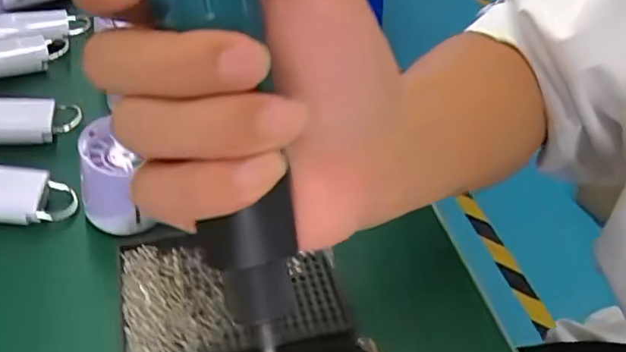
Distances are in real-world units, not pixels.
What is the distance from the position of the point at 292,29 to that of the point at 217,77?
0.110ft

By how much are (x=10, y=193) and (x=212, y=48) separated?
0.306 metres

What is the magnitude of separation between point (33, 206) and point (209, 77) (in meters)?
0.295

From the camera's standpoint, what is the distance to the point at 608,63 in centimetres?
29.6

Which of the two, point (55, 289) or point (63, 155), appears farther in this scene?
point (63, 155)

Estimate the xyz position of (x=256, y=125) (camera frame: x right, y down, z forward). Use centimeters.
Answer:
(-1.6, -1.4, 14.8)

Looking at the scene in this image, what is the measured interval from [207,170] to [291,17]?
54 millimetres

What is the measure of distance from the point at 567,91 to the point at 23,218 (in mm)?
359

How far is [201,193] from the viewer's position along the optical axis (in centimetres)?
14.9

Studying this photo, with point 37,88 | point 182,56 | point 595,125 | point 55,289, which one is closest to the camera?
point 182,56

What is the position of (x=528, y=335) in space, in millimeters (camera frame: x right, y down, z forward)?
(174, 131, 505)

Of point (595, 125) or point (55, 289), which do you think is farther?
point (55, 289)

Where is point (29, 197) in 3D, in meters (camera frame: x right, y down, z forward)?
(-0.209, 0.016, 0.374)

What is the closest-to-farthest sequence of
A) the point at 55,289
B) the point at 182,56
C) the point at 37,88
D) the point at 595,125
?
the point at 182,56, the point at 595,125, the point at 55,289, the point at 37,88

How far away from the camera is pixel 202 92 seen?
14.4cm

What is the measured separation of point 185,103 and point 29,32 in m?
0.455

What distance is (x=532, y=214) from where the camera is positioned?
494 millimetres

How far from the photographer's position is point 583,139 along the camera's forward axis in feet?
1.141

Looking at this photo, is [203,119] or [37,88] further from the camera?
[37,88]

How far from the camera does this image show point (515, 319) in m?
0.508

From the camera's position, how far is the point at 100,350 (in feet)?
1.324

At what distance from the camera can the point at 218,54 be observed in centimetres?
14.2

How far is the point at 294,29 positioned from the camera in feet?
0.539
